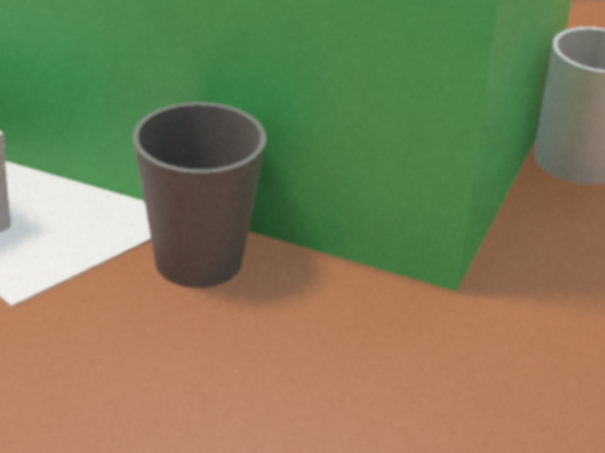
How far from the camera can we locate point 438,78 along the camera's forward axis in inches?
29.95

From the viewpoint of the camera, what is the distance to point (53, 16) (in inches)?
33.36

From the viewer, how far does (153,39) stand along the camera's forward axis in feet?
2.711

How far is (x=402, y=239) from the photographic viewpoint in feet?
2.735

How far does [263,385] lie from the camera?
0.765 meters

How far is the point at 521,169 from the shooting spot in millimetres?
963
